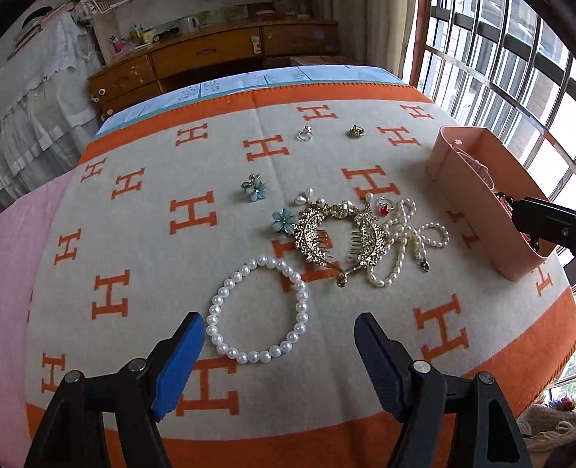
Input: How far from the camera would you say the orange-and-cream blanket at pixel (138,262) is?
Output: ~188 millimetres.
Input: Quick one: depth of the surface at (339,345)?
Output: ~147 millimetres.
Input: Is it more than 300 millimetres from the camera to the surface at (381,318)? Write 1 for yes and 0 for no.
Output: 0
